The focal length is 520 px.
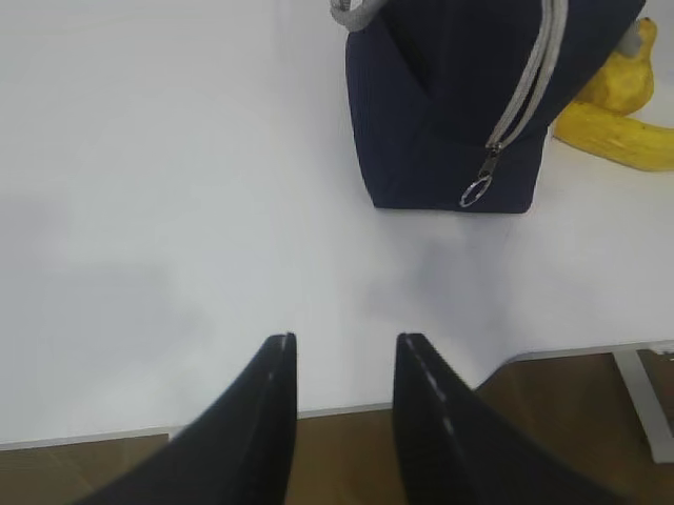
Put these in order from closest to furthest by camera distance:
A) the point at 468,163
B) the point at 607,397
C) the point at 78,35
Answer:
the point at 468,163 → the point at 78,35 → the point at 607,397

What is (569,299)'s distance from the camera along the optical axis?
402 mm

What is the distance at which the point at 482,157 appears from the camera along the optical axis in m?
0.361

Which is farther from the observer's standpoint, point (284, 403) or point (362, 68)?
point (362, 68)

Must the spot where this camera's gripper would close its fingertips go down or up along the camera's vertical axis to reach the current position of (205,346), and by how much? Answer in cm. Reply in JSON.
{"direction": "down", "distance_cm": 4.3}

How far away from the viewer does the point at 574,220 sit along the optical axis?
445 millimetres

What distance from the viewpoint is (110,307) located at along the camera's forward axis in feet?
1.164

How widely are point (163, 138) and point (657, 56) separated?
1.692 ft

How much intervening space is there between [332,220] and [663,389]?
1.075 meters

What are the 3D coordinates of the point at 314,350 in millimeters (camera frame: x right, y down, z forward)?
(-16, 79, 355)

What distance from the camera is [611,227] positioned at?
1.461 ft

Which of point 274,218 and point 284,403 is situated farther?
point 274,218

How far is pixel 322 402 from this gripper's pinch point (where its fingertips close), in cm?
23.1

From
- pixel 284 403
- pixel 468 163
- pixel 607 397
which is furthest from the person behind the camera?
pixel 607 397

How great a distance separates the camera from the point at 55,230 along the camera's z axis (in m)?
0.383

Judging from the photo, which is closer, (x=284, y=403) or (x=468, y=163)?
(x=284, y=403)

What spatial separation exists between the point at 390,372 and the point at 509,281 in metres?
0.125

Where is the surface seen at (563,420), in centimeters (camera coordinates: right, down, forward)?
(47.0, 38.4, 108.3)

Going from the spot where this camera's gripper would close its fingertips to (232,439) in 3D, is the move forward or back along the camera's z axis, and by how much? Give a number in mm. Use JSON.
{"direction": "back", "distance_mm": 45}

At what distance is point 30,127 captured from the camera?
434 mm

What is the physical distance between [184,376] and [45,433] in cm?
8.3

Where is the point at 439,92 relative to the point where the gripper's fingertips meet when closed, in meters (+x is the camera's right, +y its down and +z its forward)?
(0.062, -0.122, 0.205)

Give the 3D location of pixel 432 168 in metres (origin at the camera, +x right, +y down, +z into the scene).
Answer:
(0.069, -0.048, 0.374)

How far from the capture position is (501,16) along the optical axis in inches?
11.49

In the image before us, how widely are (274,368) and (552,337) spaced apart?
0.335 meters

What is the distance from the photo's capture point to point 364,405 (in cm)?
34.0
